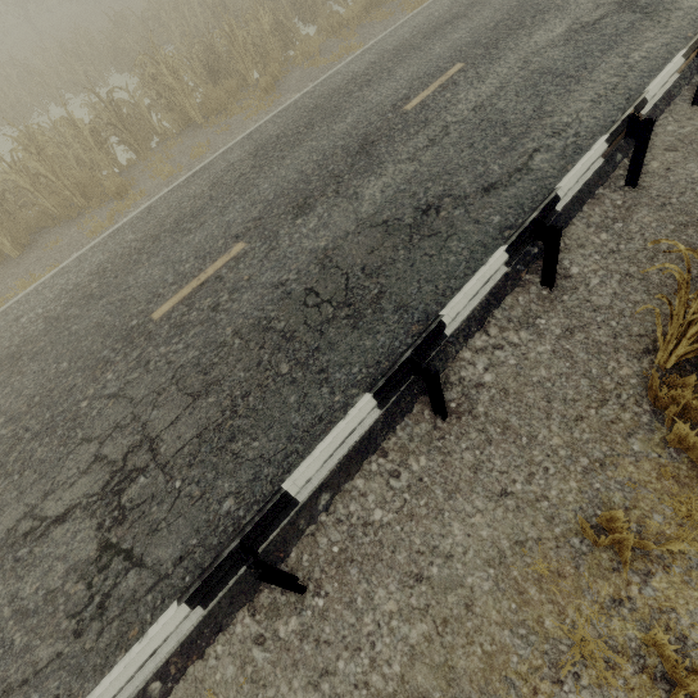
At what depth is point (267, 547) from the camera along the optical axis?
3.75m

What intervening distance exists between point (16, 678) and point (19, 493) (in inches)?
73.6

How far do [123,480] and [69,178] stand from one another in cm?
822

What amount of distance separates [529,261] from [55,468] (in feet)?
20.0

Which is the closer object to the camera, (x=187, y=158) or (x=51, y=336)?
(x=51, y=336)

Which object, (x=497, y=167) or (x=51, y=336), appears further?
(x=51, y=336)

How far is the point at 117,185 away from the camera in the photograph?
9.48 metres

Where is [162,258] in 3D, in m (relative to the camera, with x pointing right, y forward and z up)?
(-3.14, 6.94, 1.53)

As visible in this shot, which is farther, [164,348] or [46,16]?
[46,16]

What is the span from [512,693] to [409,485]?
157cm

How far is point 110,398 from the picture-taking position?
527 cm

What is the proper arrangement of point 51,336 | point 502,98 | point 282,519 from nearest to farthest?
point 282,519
point 51,336
point 502,98

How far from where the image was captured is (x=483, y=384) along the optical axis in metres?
4.21

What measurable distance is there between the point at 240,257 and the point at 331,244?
4.84ft

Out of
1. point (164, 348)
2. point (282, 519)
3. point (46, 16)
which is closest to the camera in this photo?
point (282, 519)

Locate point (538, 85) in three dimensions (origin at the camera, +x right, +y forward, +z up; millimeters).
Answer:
(3224, 6857, 4487)

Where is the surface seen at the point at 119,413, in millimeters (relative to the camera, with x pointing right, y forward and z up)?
(-2794, 5069, -789)

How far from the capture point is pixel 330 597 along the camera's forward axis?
137 inches

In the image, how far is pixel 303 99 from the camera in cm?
954

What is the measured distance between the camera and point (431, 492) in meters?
3.75

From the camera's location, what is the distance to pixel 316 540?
3757mm

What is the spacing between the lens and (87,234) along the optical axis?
8787mm

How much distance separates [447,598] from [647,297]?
11.8 ft
